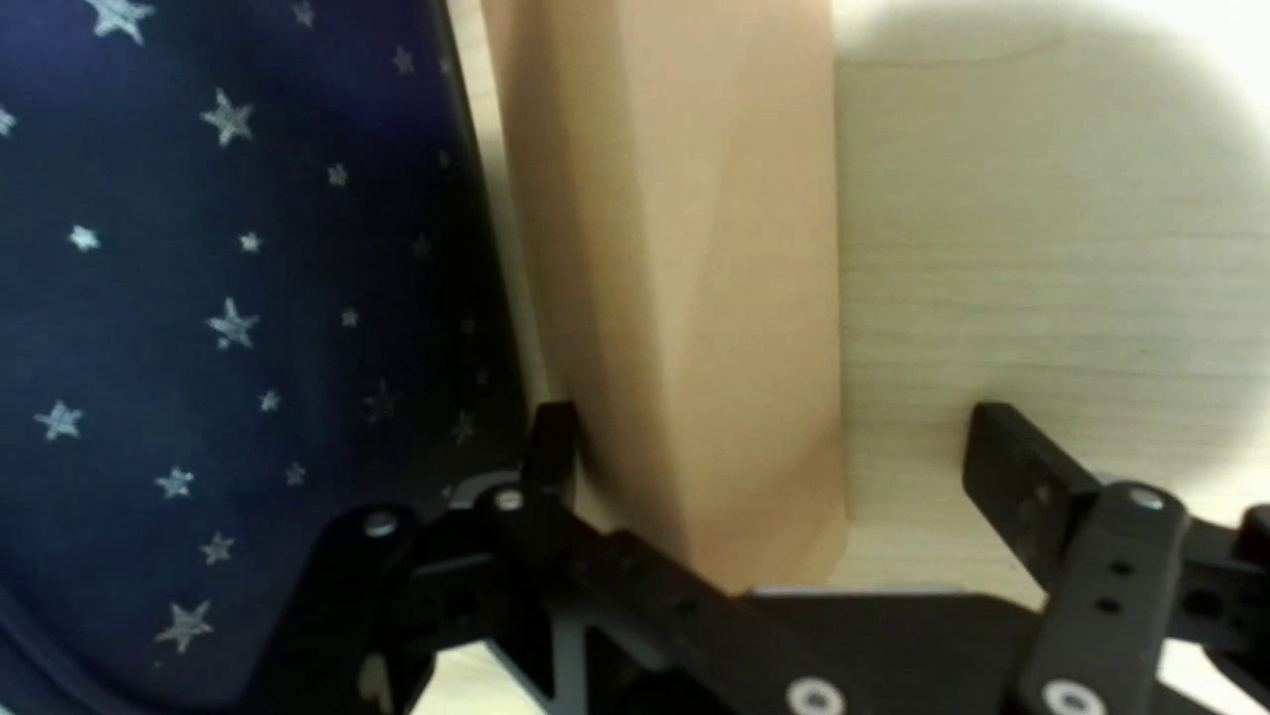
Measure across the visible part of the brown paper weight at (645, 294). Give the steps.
Actual span ~ 6.0 cm
Opposite edges: (541, 298), (837, 289)
Span in the image = sqrt((837 - 541)**2 + (298 - 289)**2) = 296 px
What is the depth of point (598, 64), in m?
0.106
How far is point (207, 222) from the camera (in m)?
0.118
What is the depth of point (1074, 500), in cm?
12.5
